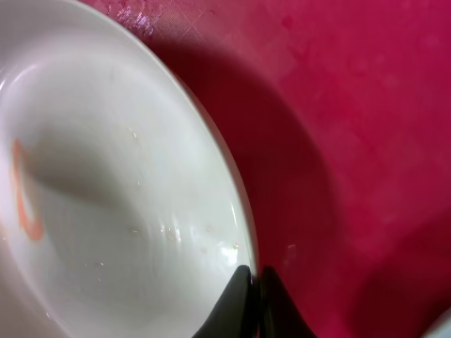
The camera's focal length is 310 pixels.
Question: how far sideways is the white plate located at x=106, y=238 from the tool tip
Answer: Left 6.1 centimetres.

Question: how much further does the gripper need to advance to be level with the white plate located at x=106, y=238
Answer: 2.9 centimetres.

